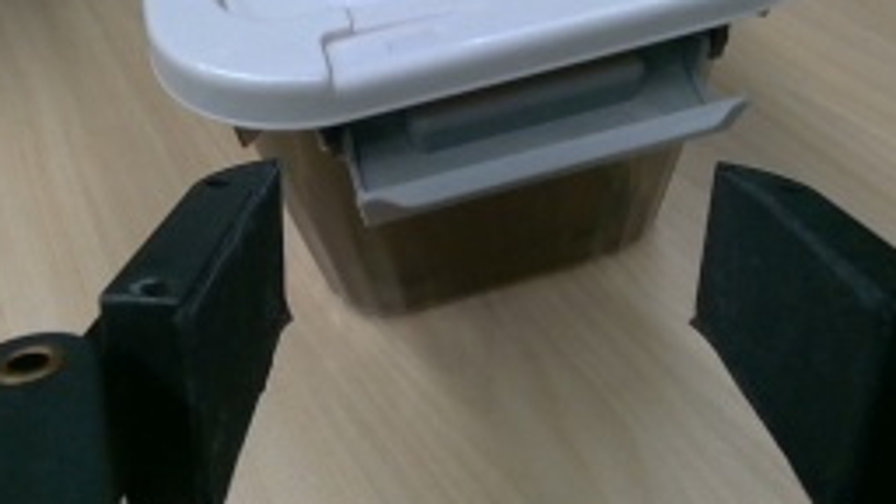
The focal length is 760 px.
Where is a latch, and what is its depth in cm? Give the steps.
Location: (544, 138)
Edge pixels: (350, 178), (705, 82)
Size in pixels = sqrt((705 - 350)**2 + (178 - 82)**2) = 368 px
True size ~ 8.9 cm
Distance = focal length * true size / size in pixels = 760 * 8.9 / 368 = 18.4 cm
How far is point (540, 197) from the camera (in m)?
0.234
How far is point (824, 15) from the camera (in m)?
0.356
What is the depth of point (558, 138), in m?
0.174
